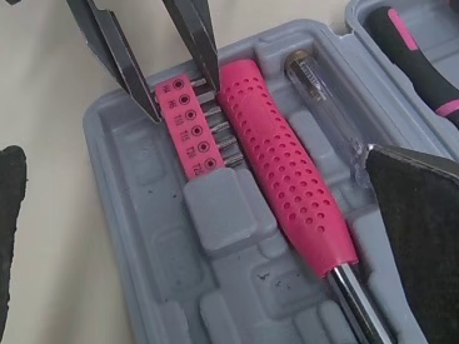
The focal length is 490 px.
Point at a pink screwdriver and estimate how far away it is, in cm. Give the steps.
Pixel: (303, 204)
Edges: (303, 258), (347, 233)
Size in pixels = √((347 − 303)² + (258 − 233)²) = 51 px
Actual size ≈ 1.7 cm
Distance = focal length × actual size ÷ size in pixels = 490 × 1.7 ÷ 51 = 16.3 cm
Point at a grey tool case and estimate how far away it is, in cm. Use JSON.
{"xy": [244, 337], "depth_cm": 15.6}
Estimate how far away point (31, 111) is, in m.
0.260
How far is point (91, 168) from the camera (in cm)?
22.6
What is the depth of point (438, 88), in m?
0.188
